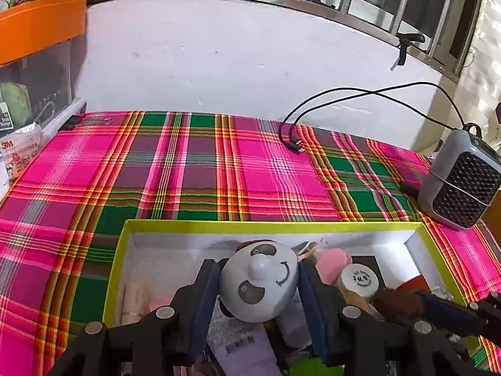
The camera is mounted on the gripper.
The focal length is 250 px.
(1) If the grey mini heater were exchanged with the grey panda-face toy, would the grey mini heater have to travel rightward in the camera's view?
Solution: No
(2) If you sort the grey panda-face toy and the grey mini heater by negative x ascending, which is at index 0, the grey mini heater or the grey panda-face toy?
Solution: The grey mini heater
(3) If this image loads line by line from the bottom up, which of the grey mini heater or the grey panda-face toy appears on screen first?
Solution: The grey panda-face toy
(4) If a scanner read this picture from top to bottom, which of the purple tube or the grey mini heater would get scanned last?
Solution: The purple tube
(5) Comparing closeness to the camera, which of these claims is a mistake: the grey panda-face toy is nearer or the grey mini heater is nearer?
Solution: The grey mini heater is nearer
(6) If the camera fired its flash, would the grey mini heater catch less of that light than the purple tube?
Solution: Yes
